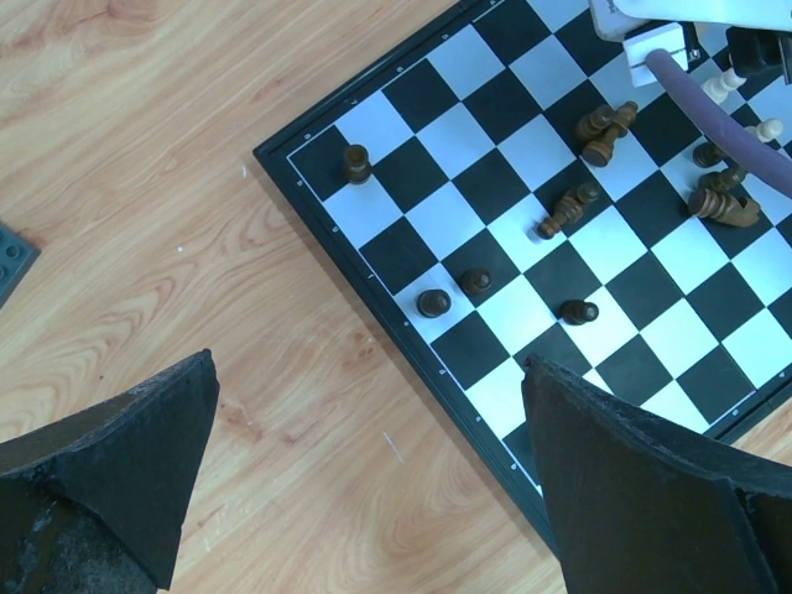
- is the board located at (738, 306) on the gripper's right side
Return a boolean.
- true
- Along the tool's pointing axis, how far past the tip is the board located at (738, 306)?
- Still 12.2 centimetres.
